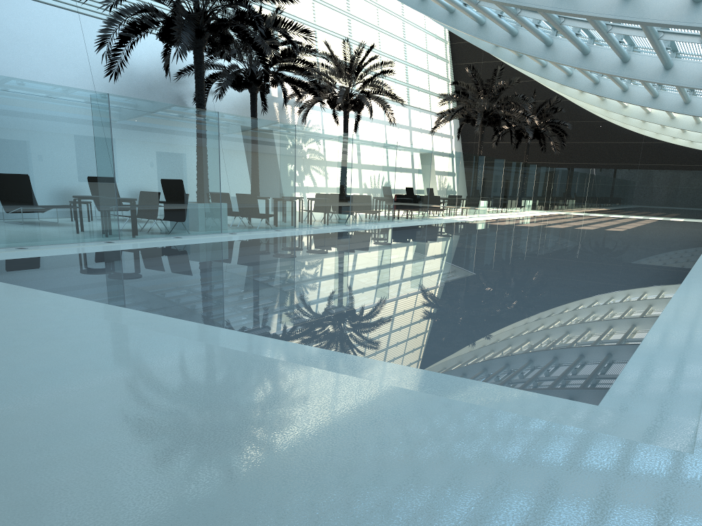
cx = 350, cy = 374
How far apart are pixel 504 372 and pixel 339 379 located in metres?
1.28

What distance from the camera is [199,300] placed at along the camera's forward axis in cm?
657

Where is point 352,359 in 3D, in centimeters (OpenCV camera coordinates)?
(1, -11, 457)

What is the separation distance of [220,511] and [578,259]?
442 inches

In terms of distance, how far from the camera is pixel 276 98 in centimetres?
2486

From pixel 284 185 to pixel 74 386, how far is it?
1304cm

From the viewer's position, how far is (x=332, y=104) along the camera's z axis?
80.4 feet

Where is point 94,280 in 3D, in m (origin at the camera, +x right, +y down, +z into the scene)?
(-3.23, -1.18, 7.53)

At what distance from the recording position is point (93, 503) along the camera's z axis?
92.9 inches

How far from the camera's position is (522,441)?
10.2ft

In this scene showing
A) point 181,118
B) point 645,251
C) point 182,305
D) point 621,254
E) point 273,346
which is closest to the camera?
point 273,346

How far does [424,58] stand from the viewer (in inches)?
1448

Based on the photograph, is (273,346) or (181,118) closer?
(273,346)

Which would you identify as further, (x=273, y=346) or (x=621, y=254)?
(x=621, y=254)

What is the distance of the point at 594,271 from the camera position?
33.7 feet

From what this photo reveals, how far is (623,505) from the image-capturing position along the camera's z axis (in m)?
2.50

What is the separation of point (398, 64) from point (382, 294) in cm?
3141

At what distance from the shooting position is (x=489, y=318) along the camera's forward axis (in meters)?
6.22

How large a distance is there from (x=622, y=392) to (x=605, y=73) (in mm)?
13401

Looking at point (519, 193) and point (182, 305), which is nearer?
point (182, 305)

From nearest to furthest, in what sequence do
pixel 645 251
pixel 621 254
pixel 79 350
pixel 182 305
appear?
pixel 79 350, pixel 182 305, pixel 621 254, pixel 645 251

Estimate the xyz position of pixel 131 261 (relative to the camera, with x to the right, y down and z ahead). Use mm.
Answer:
(-3391, -1738, 9254)

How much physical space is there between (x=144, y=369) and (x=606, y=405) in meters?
3.03
